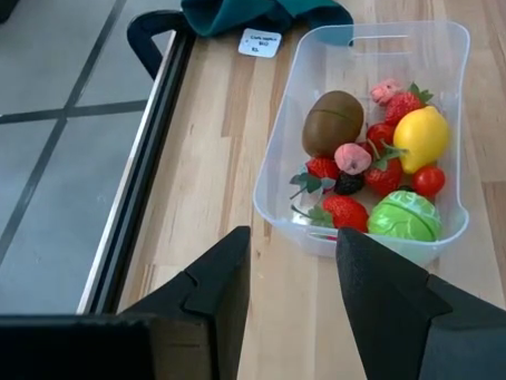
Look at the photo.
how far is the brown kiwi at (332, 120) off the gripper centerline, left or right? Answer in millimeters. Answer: 45 mm to the right
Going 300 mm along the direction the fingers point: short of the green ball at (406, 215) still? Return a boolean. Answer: False
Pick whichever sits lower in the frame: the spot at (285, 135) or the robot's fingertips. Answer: The robot's fingertips
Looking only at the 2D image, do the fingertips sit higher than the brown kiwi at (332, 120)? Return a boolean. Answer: False
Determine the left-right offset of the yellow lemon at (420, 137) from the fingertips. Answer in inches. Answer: 4.3 in to the right
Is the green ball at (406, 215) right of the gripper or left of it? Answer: Right
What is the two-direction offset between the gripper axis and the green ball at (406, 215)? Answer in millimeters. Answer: 82 mm to the right, 47 mm down
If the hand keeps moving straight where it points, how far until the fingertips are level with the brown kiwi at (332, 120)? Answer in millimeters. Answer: 213 mm
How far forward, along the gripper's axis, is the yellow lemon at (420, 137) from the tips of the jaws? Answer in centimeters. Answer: 18.1 cm
